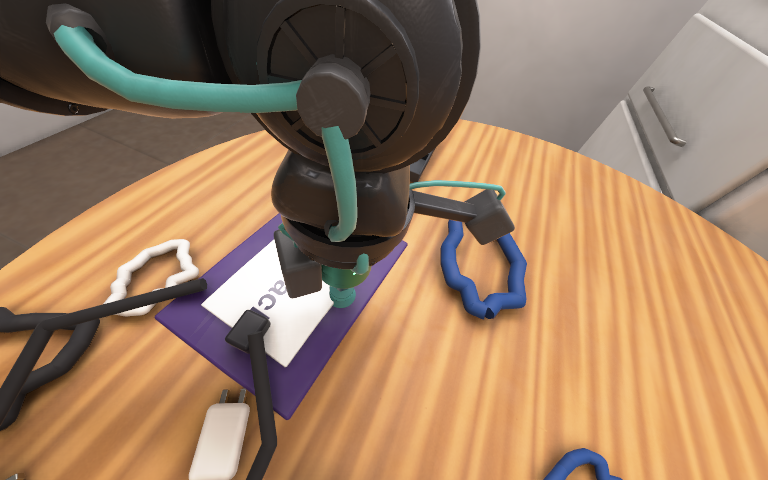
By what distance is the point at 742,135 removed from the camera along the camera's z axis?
1.853ft

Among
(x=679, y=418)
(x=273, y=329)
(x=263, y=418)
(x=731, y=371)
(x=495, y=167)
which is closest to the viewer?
(x=263, y=418)

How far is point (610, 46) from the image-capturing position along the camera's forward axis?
1297 mm

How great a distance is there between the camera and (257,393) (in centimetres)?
18.1

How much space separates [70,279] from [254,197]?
8.47 inches

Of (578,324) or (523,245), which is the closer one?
(578,324)

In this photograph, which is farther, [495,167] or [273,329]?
[495,167]

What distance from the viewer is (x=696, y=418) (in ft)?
1.055

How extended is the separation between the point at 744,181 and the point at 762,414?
455 mm

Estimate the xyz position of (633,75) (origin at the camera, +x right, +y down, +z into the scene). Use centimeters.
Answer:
(121.6, -80.2, 133.7)

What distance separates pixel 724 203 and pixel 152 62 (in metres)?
0.903

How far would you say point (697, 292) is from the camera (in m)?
0.444

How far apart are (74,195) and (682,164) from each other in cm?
214.2

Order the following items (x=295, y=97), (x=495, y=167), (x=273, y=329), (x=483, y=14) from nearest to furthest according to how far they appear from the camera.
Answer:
(x=295, y=97)
(x=273, y=329)
(x=495, y=167)
(x=483, y=14)

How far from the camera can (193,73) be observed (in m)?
0.068

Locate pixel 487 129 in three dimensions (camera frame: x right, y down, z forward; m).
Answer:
(0.246, -0.263, 0.653)

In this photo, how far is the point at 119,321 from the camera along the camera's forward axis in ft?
0.934

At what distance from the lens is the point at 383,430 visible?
26.5 cm

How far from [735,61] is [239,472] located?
4.011 ft

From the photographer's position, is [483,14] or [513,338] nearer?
[513,338]

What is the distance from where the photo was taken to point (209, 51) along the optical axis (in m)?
0.071

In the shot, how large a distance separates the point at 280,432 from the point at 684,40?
4.815 feet

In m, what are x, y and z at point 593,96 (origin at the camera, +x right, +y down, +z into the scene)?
(1.109, -0.760, 1.453)
